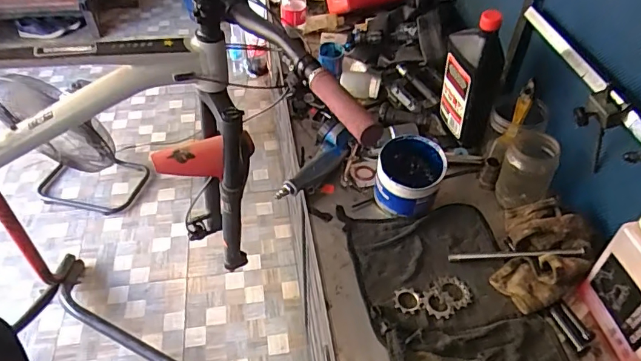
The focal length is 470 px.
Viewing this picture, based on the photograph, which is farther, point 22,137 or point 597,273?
point 22,137

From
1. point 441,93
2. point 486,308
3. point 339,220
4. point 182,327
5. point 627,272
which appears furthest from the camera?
point 182,327

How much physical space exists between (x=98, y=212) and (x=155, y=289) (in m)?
0.45

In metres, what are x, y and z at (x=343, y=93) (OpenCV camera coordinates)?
(0.028, -0.107, 0.578)

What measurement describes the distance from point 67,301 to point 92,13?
176.3cm

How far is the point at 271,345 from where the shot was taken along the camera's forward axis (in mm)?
1472

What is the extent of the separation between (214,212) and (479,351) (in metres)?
0.79

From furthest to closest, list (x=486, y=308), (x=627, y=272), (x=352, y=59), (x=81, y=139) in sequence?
(x=81, y=139) → (x=352, y=59) → (x=486, y=308) → (x=627, y=272)

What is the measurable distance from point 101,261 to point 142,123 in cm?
76.2

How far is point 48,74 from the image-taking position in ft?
7.64

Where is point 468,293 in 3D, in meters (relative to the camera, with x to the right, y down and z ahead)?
(0.204, 0.156, 0.648)

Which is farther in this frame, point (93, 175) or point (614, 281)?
point (93, 175)

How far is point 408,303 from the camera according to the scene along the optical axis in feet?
2.09

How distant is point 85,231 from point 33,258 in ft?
1.43

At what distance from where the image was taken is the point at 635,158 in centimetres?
50.0

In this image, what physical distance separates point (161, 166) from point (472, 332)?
639 millimetres

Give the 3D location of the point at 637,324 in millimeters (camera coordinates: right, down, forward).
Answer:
(365, 166, 542)

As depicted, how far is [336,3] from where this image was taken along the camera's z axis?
3.752 feet

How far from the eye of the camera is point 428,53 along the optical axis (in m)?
0.93

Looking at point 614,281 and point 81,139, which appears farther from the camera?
point 81,139

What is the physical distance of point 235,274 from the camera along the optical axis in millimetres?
1635

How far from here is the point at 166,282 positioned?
1608 mm

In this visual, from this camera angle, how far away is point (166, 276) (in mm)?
1630
